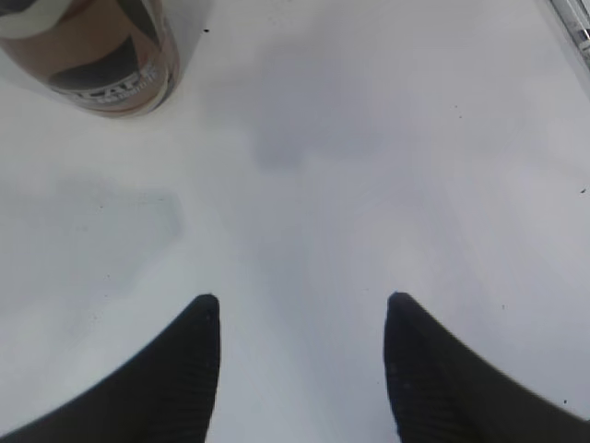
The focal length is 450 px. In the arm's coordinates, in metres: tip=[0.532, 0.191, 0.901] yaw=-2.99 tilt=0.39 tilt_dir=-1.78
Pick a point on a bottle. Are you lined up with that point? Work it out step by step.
Bottle: pixel (105, 54)
Spot straight below the gripper: (266, 264)
Error right in the image ~ -0.061 m
Error up in the image ~ 0.080 m
Image right, in the arm's axes = (cos(yaw), sin(yaw)) = (cos(-2.99), sin(-2.99)) = (-0.989, -0.151)
Image up, in the arm's axes = (-sin(yaw), cos(yaw)) = (0.151, -0.989)
Move = error right * image right + error up * image up = -0.061 * (-0.989, -0.151) + 0.080 * (0.151, -0.989) = (0.072, -0.070) m
New position = tip + move = (0.532, 0.191) + (0.072, -0.070) = (0.604, 0.121) m
Length of the move = sqrt(0.072**2 + (-0.070)**2) = 0.100 m
Lined up (within 0.02 m)? 0.100 >= 0.02, so no
